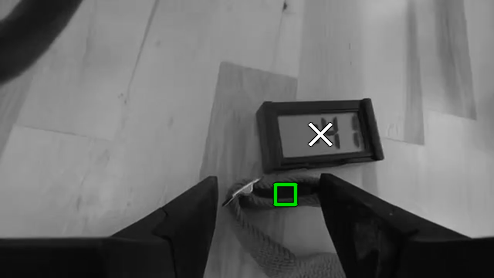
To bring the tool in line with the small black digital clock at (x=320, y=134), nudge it right.
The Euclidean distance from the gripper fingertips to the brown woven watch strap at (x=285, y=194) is 17 mm.
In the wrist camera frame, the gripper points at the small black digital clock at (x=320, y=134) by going up.
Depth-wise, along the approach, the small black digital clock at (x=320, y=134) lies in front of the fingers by 26 mm.
